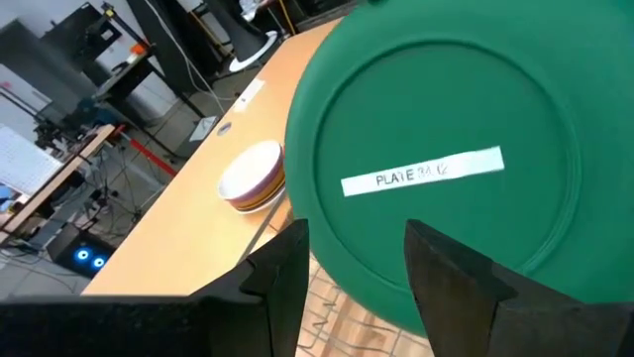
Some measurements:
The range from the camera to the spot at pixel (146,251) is 0.993 metres.
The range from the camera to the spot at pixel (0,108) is 2.885 metres.
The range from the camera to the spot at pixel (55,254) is 2.452 metres.
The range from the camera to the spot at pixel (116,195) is 3.354 metres.
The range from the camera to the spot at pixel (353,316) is 0.483 metres.
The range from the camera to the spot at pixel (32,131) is 3.053 metres.
